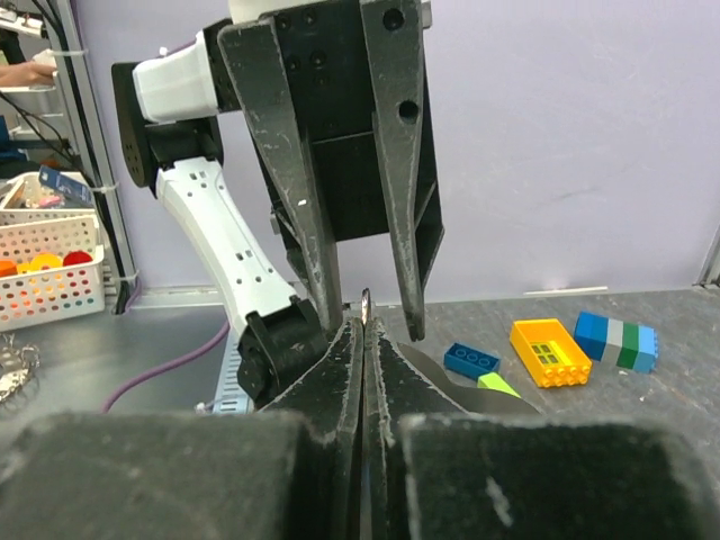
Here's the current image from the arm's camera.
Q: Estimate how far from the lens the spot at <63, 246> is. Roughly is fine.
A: Approximately 81 cm.
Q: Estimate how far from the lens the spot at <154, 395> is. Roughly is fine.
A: Approximately 57 cm.
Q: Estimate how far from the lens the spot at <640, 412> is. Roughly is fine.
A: Approximately 55 cm.
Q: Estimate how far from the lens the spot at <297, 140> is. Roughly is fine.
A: Approximately 18 cm.
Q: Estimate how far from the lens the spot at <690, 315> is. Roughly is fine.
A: Approximately 73 cm.
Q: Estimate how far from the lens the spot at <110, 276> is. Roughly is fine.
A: Approximately 73 cm.
